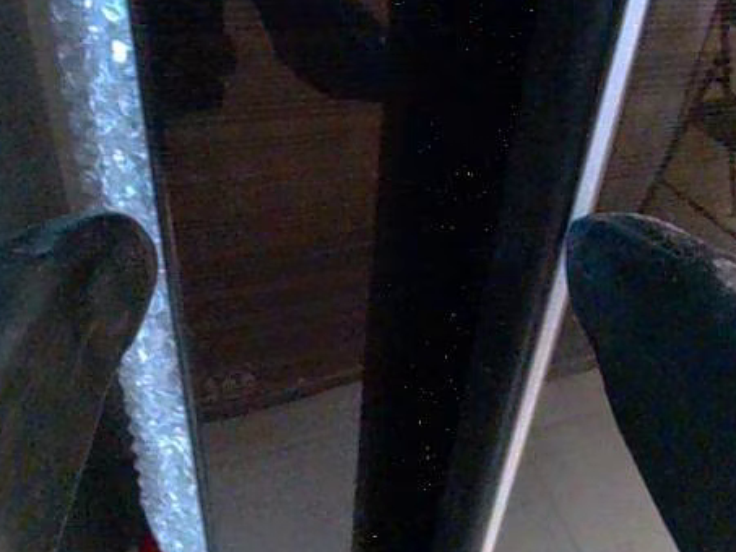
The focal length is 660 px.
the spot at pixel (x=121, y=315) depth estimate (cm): 9
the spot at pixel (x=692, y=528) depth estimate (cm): 7
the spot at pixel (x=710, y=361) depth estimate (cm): 7
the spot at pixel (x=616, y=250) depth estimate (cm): 9
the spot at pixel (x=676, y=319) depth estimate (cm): 8
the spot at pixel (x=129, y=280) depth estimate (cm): 9
